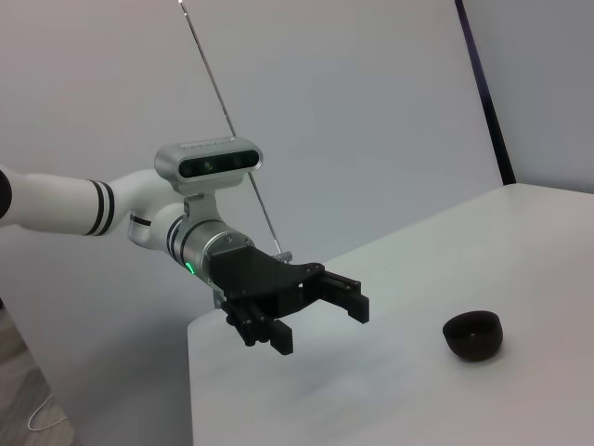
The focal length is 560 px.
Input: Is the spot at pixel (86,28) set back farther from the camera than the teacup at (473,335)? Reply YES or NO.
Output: YES.
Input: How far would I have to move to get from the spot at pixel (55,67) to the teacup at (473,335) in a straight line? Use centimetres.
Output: About 63.1 cm.
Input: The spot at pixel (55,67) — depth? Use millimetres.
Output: About 764 mm.
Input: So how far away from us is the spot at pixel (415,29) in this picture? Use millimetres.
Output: About 885 mm.
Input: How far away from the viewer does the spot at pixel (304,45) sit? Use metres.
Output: About 0.845 m.
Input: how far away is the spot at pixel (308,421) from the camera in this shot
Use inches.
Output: About 20.4 in.
